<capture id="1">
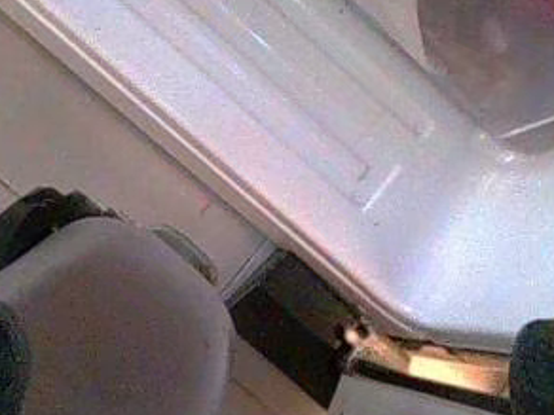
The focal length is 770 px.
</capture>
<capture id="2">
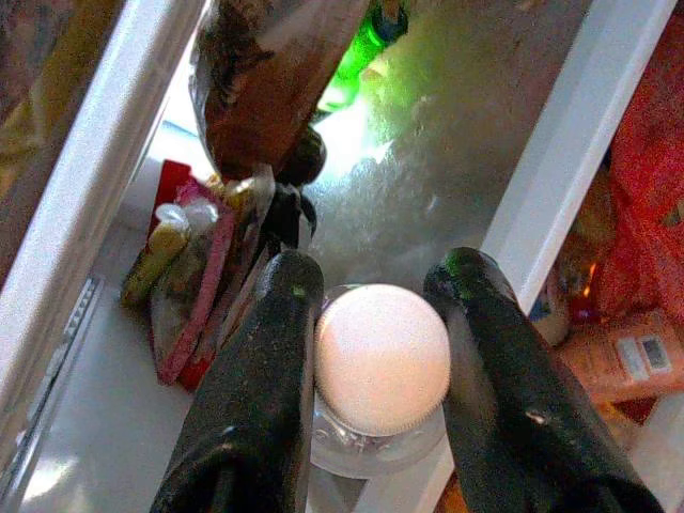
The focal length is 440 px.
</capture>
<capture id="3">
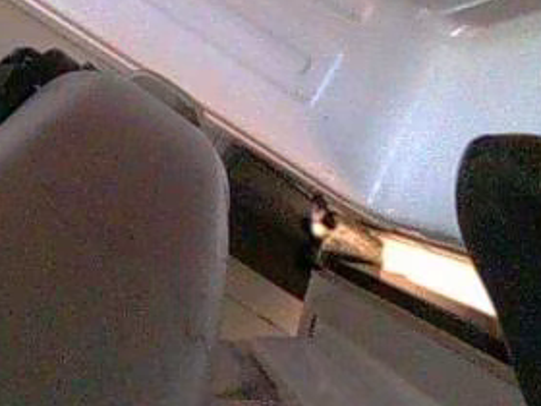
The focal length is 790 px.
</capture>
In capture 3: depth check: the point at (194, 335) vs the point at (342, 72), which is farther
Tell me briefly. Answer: My answer is the point at (342, 72).
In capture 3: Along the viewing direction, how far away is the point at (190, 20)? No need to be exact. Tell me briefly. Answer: Depth: 17 inches.
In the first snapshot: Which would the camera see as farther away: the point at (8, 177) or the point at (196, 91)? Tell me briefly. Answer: the point at (8, 177)
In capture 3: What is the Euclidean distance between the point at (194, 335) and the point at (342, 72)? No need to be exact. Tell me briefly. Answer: 14 inches or so.
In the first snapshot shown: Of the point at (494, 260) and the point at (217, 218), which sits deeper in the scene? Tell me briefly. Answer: It would be the point at (217, 218).
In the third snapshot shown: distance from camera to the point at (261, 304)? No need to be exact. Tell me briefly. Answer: I'd estimate 23 inches.
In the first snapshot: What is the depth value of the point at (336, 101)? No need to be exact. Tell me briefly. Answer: Looks like 18 inches.
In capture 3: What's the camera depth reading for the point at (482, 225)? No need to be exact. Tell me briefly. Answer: I'd say 4 inches.
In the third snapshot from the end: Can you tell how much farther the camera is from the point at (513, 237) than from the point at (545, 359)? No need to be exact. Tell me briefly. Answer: The gap is 13 inches.
